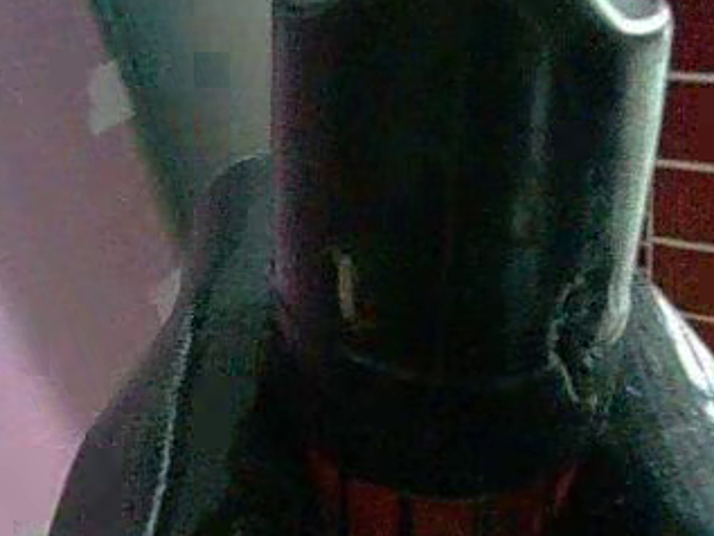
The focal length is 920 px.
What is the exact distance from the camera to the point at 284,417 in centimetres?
6.3

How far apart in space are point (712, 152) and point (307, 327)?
447 mm

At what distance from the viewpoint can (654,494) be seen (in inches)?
2.36

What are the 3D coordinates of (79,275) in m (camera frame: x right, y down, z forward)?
(-0.163, 0.004, 0.536)

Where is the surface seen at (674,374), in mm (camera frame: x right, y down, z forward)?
(22, 7, 65)

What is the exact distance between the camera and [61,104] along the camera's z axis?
1.657 feet

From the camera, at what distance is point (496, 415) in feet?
0.194

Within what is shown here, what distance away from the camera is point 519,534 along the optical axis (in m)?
0.065

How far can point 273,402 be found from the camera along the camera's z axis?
0.063m

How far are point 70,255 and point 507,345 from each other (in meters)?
0.501

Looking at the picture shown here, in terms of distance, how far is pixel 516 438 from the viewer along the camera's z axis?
2.36 inches

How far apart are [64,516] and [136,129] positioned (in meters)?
0.526

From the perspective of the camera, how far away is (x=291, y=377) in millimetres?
64

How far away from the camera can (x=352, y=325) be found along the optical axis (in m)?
0.058

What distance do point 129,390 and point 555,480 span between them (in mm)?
30

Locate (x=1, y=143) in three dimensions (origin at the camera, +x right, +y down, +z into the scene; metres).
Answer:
(-0.187, -0.066, 0.472)

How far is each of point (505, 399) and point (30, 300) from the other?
0.485 metres

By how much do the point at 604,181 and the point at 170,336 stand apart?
0.033m
